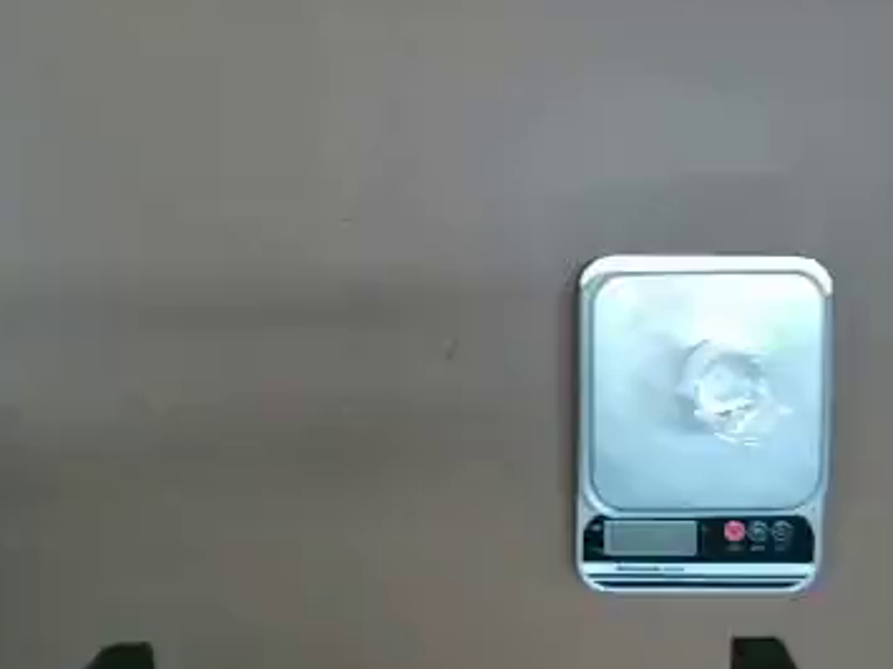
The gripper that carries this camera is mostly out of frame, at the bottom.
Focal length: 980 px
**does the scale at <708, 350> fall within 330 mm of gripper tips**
No.

